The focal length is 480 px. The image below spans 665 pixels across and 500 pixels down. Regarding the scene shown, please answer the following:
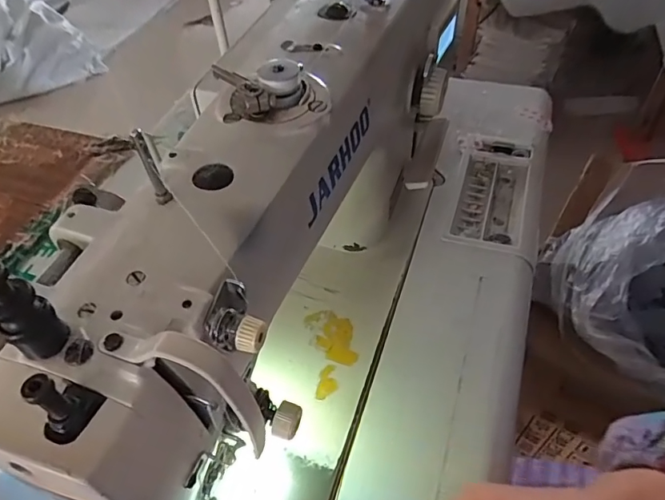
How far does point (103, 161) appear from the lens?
615 millimetres

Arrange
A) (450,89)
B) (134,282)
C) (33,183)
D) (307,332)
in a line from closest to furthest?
(134,282) < (307,332) < (33,183) < (450,89)

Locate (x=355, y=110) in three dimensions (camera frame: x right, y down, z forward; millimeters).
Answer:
(15, -93, 328)

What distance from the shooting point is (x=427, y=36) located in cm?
45.7

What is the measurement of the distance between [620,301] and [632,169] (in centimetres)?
21.4

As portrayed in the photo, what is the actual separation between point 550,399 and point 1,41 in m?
2.588

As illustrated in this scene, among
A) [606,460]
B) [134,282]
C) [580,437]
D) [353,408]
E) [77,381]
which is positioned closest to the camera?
[77,381]

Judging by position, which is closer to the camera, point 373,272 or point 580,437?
point 373,272

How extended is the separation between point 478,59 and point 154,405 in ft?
5.505

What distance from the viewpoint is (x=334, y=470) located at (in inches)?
14.20

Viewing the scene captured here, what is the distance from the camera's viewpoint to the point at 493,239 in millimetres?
519

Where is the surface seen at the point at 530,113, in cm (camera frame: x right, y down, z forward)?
(25.7, -17.7, 64.6)

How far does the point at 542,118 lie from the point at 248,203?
538mm

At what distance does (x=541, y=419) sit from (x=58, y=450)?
0.832 metres

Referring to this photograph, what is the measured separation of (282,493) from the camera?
0.347 m

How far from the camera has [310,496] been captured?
1.139ft

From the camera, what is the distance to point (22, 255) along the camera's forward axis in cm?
51.9

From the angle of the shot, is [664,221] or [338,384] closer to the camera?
[338,384]

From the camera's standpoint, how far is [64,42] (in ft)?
7.678

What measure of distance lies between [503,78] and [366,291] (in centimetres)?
141.7

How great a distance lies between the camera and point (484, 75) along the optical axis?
1.652 meters

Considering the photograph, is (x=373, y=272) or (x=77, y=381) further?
(x=373, y=272)

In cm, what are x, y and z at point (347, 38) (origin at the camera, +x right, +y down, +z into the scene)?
(1.0, -15.0, 34.8)
